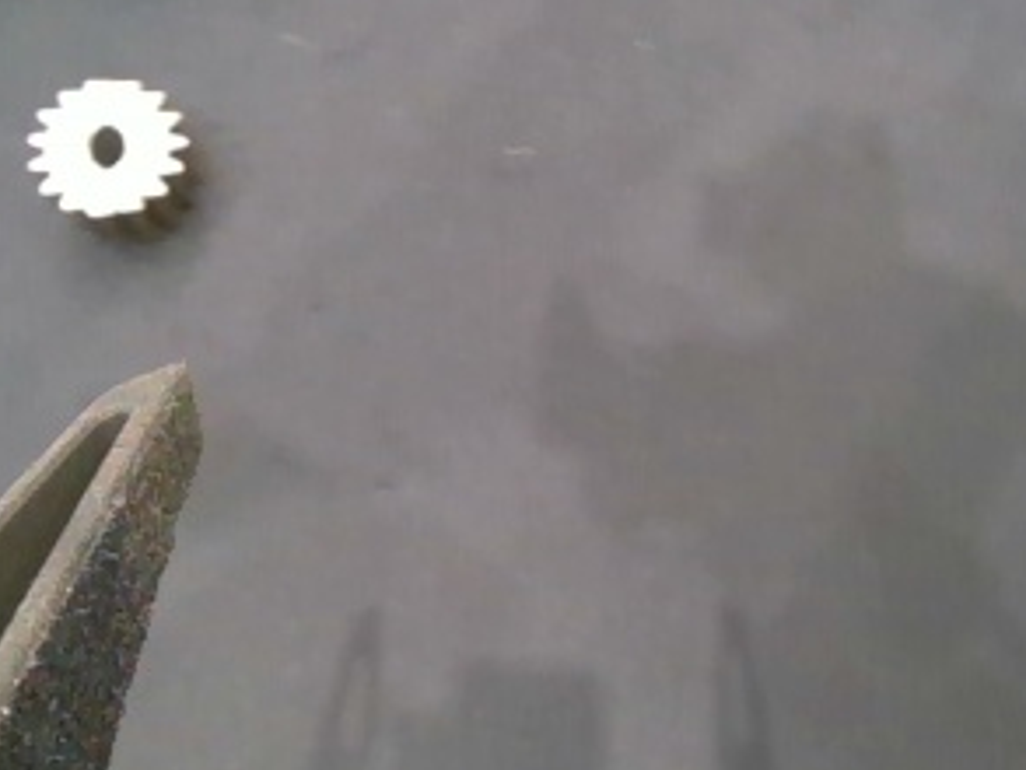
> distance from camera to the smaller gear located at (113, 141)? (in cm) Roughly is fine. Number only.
33
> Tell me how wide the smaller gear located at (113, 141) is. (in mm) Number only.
41
